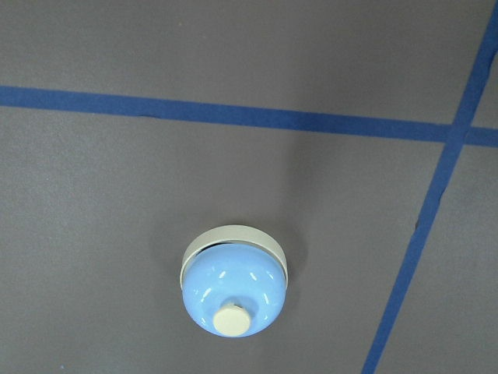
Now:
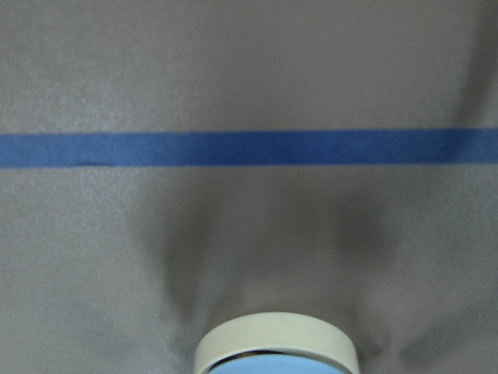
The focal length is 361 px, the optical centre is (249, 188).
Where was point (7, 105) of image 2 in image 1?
[108, 78]
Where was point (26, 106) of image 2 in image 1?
[118, 79]
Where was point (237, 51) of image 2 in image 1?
[231, 63]
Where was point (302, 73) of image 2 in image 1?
[261, 77]
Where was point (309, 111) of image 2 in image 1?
[263, 97]
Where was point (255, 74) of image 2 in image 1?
[238, 75]
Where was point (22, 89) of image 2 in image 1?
[119, 70]
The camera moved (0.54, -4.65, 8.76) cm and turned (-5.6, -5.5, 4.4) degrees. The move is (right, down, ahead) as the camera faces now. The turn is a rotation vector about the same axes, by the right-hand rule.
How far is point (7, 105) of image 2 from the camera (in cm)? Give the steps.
In image 1: (108, 78)
Lens distortion: small
Corrected for the turn = (108, 78) rotated by (5.6, 5.5, -4.4) degrees = (133, 53)
Disparity in x = 133 - 7 = 126 px
Pixels from centre = 133 - 249 = -116 px
Depth = (focal length · move right - pixels from centre · move ahead) / disparity = (361 · 0.54 - (-116) · 8.76) / 126 = (194.94 - (-1016.16)) / 126 = 1211.1 / 126 = 9.6 cm
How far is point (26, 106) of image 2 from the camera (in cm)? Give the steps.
In image 1: (118, 79)
Lens distortion: small
Corrected for the turn = (118, 79) rotated by (5.6, 5.5, -4.4) degrees = (143, 53)
Disparity in x = 143 - 26 = 117 px
Pixels from centre = 143 - 249 = -106 px
Depth = (focal length · move right - pixels from centre · move ahead) / disparity = (361 · 0.54 - (-106) · 8.76) / 117 = (194.94 - (-928.56)) / 117 = 1123.5 / 117 = 9.6 cm
